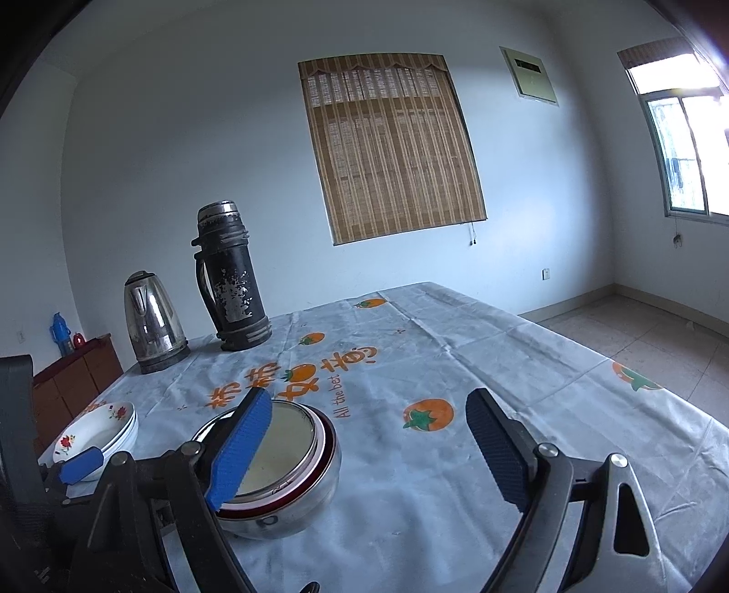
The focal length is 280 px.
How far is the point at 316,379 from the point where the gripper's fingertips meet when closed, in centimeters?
28.2

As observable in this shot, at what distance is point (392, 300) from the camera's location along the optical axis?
28.80 inches

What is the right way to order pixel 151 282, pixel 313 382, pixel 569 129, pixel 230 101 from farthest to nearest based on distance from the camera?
1. pixel 569 129
2. pixel 230 101
3. pixel 151 282
4. pixel 313 382

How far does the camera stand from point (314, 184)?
5.608ft

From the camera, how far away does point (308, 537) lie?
0.154m

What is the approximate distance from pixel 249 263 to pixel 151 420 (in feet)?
1.295

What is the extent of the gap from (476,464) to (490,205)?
217.0 centimetres

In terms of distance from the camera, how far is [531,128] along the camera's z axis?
1787mm

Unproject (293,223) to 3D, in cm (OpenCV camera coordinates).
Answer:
(-49.1, -60.5, 175.8)

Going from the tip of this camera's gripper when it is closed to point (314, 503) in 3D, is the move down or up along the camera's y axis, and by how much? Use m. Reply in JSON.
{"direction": "down", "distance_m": 0.077}

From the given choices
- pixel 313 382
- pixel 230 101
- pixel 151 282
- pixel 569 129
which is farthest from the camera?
pixel 569 129

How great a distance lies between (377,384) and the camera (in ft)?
1.165

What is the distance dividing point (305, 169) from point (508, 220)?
159.9 centimetres

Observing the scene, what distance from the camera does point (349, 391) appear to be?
0.349 m

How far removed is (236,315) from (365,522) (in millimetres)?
515

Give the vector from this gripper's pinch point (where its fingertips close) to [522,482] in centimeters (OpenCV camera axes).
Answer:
(4.5, 1.4, -6.6)

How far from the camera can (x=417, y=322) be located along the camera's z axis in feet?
1.760

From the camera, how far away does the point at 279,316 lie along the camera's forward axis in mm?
796

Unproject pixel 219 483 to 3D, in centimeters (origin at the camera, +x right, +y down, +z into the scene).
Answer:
(-4.6, 5.2, 6.6)

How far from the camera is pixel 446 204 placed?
1.890 metres

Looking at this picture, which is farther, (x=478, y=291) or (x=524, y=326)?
(x=478, y=291)

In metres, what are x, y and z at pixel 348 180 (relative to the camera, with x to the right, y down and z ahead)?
(-0.128, -0.916, 1.773)

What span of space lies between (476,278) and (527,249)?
57.9 centimetres

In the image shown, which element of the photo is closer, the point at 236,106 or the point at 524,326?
the point at 524,326

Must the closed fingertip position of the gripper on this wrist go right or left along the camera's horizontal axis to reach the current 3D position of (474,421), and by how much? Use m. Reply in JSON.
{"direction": "right", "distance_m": 0.045}

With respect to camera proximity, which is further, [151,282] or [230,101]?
[230,101]

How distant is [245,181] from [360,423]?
187.0 cm
